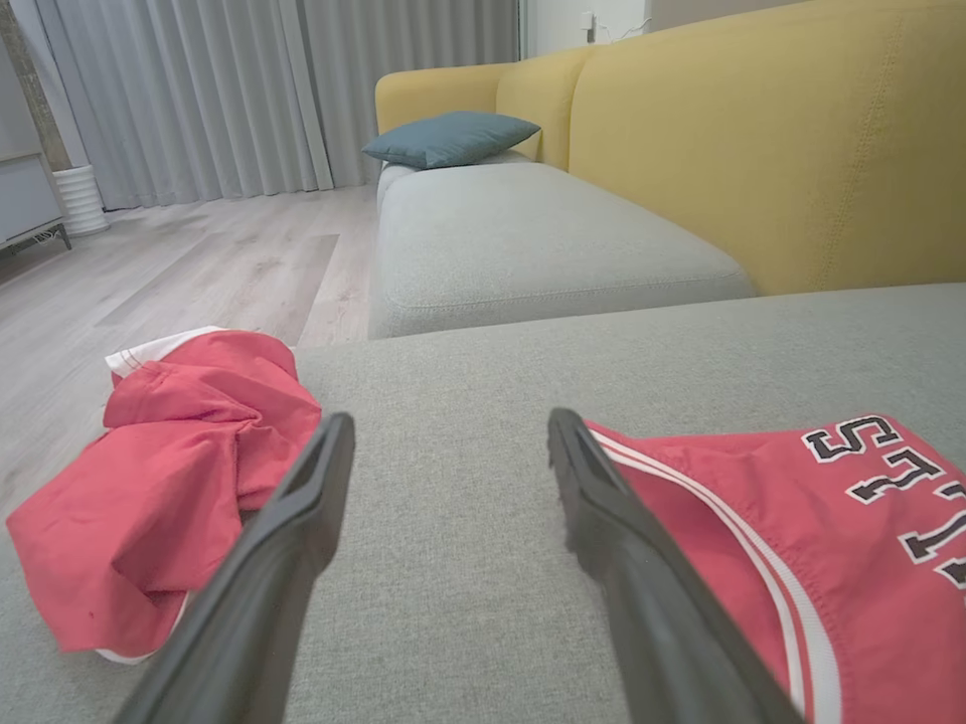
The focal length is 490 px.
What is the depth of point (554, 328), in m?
0.493
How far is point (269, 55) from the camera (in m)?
3.169
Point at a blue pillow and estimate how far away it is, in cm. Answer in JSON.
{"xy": [451, 139], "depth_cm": 163.5}
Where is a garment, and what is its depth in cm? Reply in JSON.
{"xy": [124, 531], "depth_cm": 21.8}
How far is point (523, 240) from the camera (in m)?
0.780
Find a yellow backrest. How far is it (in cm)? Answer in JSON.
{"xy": [826, 129], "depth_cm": 60.2}
